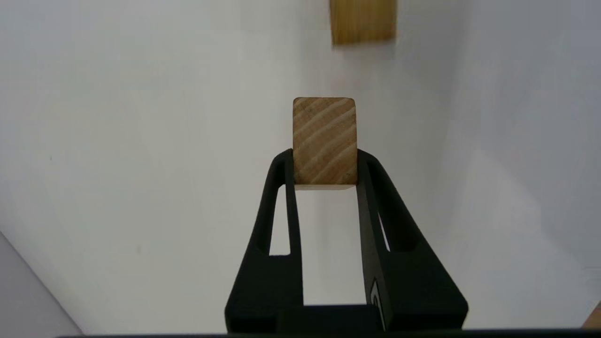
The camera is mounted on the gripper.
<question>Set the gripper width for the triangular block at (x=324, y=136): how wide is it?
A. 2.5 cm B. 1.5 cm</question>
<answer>A</answer>
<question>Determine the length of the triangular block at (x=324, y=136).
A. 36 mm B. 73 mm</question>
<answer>A</answer>
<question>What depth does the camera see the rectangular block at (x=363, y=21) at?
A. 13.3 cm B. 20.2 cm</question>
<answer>A</answer>
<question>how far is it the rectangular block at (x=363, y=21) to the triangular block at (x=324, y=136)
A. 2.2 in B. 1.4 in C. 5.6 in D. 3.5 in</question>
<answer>A</answer>
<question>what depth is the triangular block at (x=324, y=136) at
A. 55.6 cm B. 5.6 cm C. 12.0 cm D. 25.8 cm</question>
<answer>C</answer>
